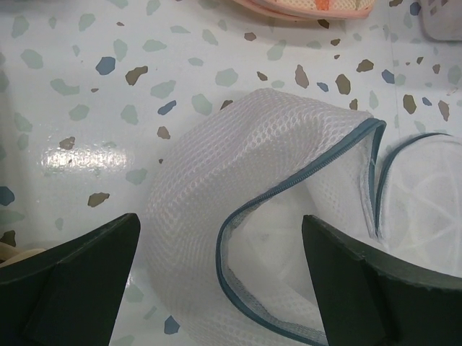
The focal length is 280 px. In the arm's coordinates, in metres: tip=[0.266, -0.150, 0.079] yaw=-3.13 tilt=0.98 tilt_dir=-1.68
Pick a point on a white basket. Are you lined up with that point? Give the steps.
White basket: at (442, 14)
Where the gripper would land if lowered vertically: (210, 219)
Offset right in the image ≈ 0.200 m
Offset up in the image ≈ 0.179 m
Image right, in the arm's axes = (cos(yaw), sin(yaw)) = (cos(-3.13), sin(-3.13)) = (-1.000, -0.012)
Image up, in the arm's axes = (-sin(yaw), cos(yaw)) = (0.012, -1.000)
Move = offset right * image right + offset up * image up = 0.200 * (-1.000, -0.012) + 0.179 * (0.012, -1.000) = (-0.198, -0.181) m
Target = tip + move = (0.266, -0.150) + (-0.198, -0.181) = (0.068, -0.331) m
Length of the move = sqrt((-0.198)^2 + (-0.181)^2) = 0.268 m
Lined up (within 0.02 m)? 0.268 >= 0.02, so no
